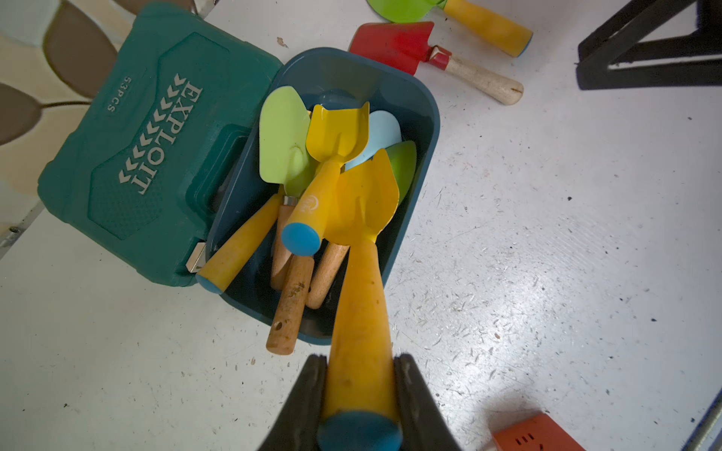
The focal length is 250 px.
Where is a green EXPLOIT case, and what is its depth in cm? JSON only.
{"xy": [131, 179], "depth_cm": 25.3}
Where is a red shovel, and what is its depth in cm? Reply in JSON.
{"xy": [395, 44], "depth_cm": 28.9}
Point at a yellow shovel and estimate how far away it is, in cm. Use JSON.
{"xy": [337, 138], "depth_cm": 26.2}
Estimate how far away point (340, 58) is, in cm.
24.8
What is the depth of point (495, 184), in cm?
28.6
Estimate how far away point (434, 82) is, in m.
0.305
